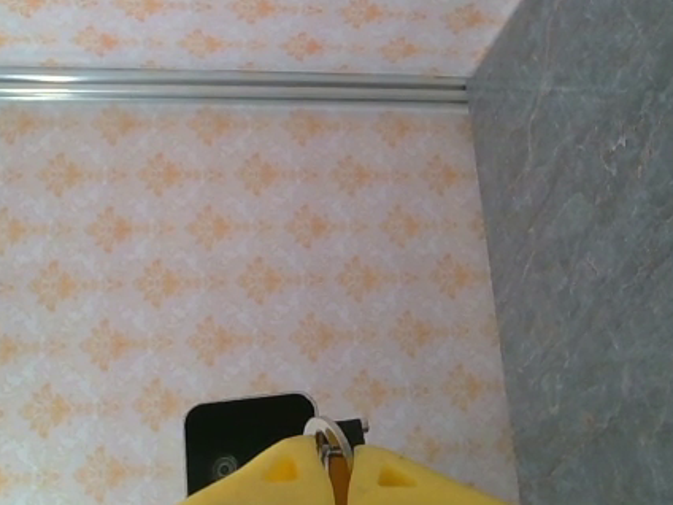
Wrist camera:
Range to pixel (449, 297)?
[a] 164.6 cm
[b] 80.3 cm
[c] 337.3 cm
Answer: [b] 80.3 cm
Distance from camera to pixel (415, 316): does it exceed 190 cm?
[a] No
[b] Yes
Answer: [a] No
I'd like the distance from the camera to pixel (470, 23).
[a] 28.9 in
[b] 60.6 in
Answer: [a] 28.9 in
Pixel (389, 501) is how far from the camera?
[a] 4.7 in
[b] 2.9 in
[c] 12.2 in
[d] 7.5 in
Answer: [b] 2.9 in
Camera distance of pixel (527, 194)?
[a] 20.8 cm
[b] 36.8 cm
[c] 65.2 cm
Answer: [c] 65.2 cm
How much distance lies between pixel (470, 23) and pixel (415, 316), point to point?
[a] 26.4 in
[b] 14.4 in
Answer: [b] 14.4 in
